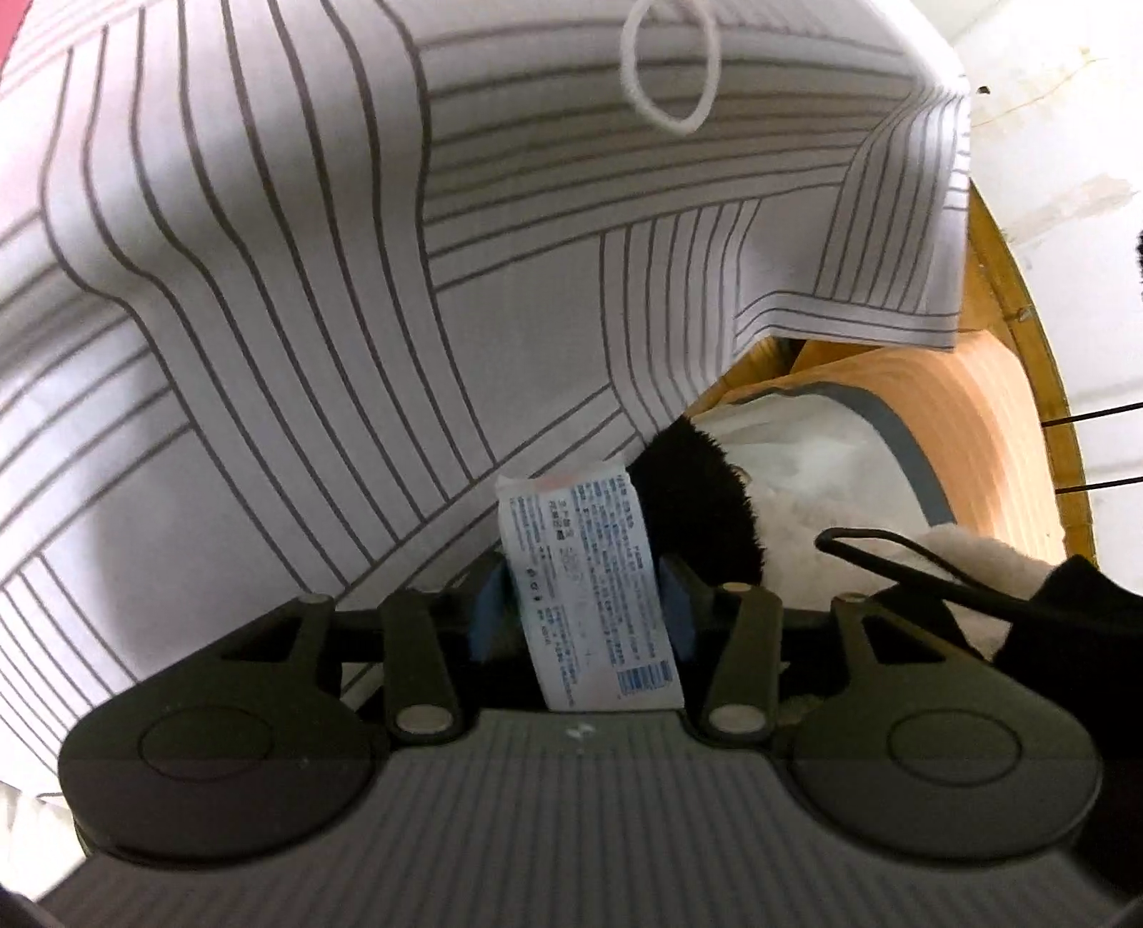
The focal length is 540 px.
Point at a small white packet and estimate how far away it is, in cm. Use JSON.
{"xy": [586, 586], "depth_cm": 13.5}
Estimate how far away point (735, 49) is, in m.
0.098
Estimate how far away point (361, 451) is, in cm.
13.1
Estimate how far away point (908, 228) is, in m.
0.209
